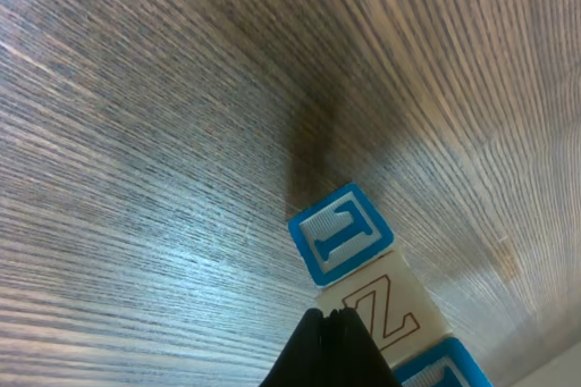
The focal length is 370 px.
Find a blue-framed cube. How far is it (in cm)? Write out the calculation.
Location: (340, 233)
Edges: (301, 257), (376, 211)
Size in the image = √((376 - 301)² + (257 - 211)²) = 88 px
True size ≈ 2.9 cm
Distance from the camera = focal length × true size / size in the image = 370 × 2.9 / 88 = 12.2 cm
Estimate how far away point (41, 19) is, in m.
0.07
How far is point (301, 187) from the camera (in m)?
0.12
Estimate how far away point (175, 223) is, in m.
0.11
